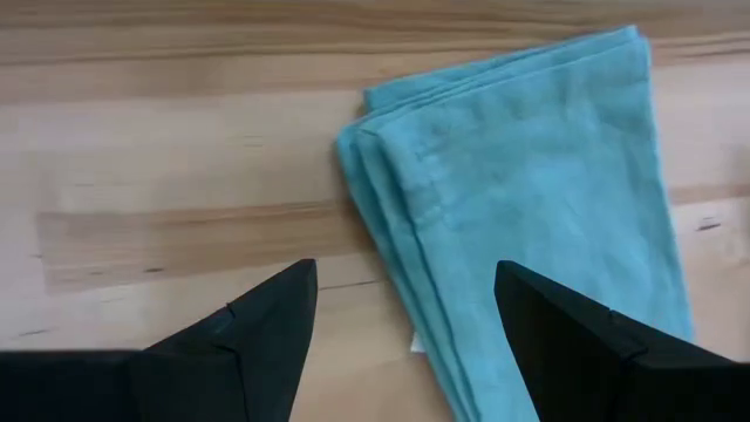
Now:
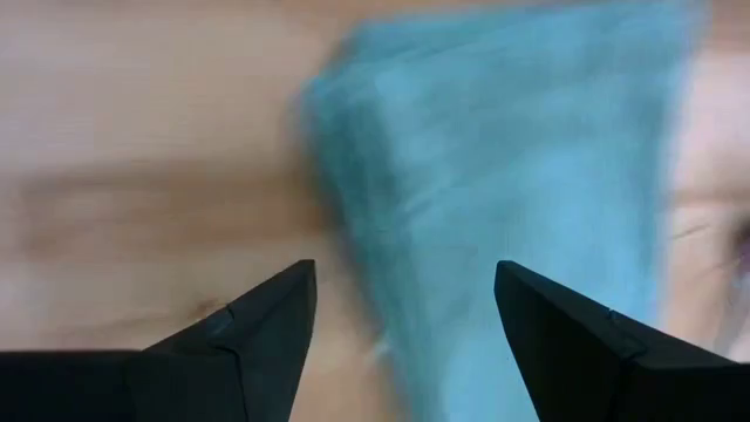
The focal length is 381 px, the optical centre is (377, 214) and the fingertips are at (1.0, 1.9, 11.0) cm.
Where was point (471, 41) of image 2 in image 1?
[464, 84]
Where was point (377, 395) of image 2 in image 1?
[418, 395]
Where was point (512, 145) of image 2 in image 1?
[511, 162]
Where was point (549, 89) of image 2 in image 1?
[535, 115]
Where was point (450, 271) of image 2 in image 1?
[469, 278]
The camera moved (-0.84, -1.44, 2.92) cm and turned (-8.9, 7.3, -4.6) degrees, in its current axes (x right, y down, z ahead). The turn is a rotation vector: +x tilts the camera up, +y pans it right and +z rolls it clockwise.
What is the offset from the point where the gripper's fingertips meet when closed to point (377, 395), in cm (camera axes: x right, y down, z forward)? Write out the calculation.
Same point in image 1: (418, 395)
Lens distortion: small
Corrected for the turn = (418, 395) rotated by (8.9, -7.3, 4.6) degrees = (357, 327)
Parallax in y = 327 - 395 = -68 px
Pixels from centre = 327 - 214 = 113 px
Depth = (focal length * move down - pixels from centre * move ahead) / parallax = (381 * (-1.44) - 113 * 2.92) / (-68) = (-548.64 - 329.96) / (-68) = -878.6 / (-68) = 12.9 cm
Right of the camera = (x - centre x) * depth / focal length = (377 - 377) * 12.9 / 381 = 0.0 cm
Down from the camera = (y - centre y) * depth / focal length = (395 - 214) * 12.9 / 381 = 6.1 cm
Offset = (right, down, depth) - fingertips = (0.0, 6.1, 12.9) - (1.0, 1.9, 11.0) = (-1.0, 4.2, 1.9) cm
Between the fingers? no
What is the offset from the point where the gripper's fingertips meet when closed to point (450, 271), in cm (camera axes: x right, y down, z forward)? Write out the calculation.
Same point in image 1: (469, 278)
Lens distortion: small
Corrected for the turn = (469, 278) rotated by (8.9, -7.3, 4.6) degrees = (415, 222)
Parallax in y = 222 - 271 = -49 px
Pixels from centre = 222 - 214 = 8 px
Depth = (focal length * move down - pixels from centre * move ahead) / parallax = (381 * (-1.44) - 8 * 2.92) / (-49) = (-548.64 - 23.36) / (-49) = -572 / (-49) = 11.7 cm
Right of the camera = (x - centre x) * depth / focal length = (450 - 377) * 11.7 / 381 = 2.2 cm
Down from the camera = (y - centre y) * depth / focal length = (271 - 214) * 11.7 / 381 = 1.8 cm
Offset = (right, down, depth) - fingertips = (2.2, 1.8, 11.7) - (1.0, 1.9, 11.0) = (1.2, -0.1, 0.7) cm
Between the fingers? maybe
